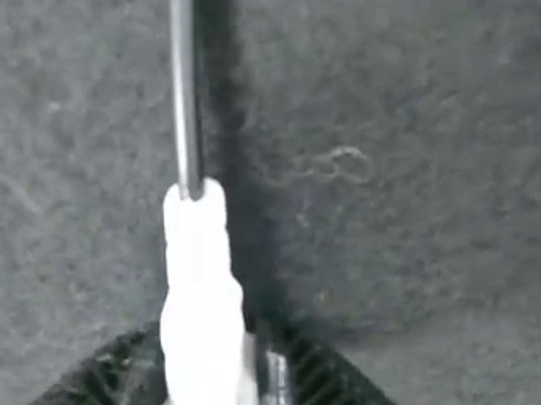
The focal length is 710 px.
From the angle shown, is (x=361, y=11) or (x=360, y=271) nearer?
(x=361, y=11)

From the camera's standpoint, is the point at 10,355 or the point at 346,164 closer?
the point at 346,164

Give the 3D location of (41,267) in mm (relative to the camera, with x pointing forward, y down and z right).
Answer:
(112, 10, -36)

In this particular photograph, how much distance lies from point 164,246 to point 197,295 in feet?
0.043

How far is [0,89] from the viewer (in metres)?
0.094

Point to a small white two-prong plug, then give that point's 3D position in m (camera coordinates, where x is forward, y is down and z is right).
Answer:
(204, 338), at (0.101, 0.019, -0.009)

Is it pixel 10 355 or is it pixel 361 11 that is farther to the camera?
pixel 10 355

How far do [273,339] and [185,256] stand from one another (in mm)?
25

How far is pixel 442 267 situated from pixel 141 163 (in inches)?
1.86

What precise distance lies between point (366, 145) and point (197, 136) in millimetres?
23

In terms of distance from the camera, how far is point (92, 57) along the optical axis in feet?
0.297

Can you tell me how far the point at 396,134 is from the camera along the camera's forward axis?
95 mm

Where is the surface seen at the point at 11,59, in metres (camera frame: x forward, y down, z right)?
(0.091, -0.018, -0.033)

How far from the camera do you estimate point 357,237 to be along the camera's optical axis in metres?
0.106

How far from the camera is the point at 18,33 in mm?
89

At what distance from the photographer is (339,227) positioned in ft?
0.344

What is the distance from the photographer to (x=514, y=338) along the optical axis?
11.6 centimetres

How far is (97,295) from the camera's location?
115 millimetres
